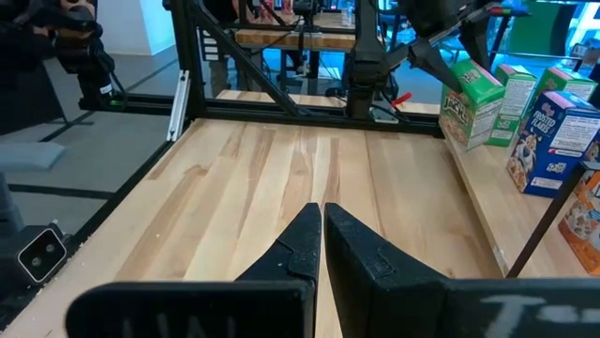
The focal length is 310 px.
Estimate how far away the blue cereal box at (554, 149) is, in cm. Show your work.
Physical span ~ 12.6 cm
Opposite edges: (533, 193), (579, 98)
Span in pixels = sqrt((579 - 533)**2 + (193 - 98)**2) = 106 px
Distance from the camera = focal length * physical span / span in pixels = 310 * 12.6 / 106 = 36.8 cm
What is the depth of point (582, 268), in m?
0.31
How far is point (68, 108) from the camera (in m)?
2.68
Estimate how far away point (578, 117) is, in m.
0.35
